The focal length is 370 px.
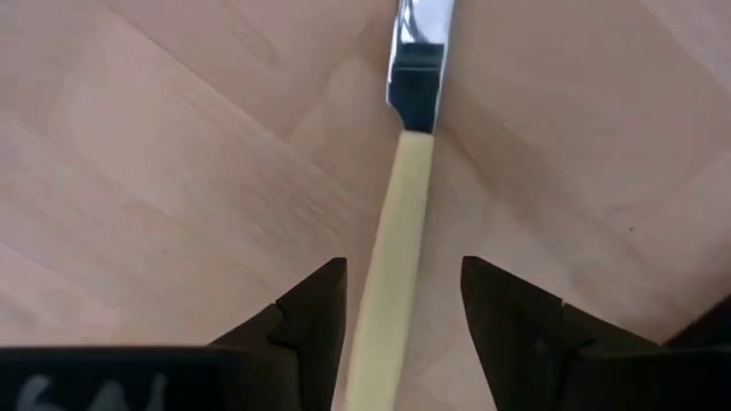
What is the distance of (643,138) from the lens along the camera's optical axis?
0.122 m

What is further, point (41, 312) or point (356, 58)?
point (41, 312)

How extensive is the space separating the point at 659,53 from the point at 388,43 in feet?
0.274

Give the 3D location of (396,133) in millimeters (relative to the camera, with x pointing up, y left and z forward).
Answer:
(25, -10, 123)

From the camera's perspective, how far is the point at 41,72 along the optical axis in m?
0.118

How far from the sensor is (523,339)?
0.233 ft

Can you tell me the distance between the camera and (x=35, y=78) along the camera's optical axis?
119 mm

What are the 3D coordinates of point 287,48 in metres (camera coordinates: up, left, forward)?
(0.049, 0.025, 0.114)

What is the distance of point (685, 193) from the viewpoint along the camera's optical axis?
0.128 meters

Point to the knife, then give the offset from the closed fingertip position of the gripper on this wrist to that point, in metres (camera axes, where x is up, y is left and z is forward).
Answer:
[400,230], offset (0.011, 0.000, 0.011)

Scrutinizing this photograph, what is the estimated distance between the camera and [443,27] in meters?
0.107

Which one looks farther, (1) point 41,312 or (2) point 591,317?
(1) point 41,312

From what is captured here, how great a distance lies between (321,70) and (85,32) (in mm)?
74

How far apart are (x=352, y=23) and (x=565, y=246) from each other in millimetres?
108

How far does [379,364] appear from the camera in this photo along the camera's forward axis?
136 millimetres

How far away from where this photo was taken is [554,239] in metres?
0.135

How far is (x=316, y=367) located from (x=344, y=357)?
0.091 m

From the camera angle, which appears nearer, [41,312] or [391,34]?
[391,34]
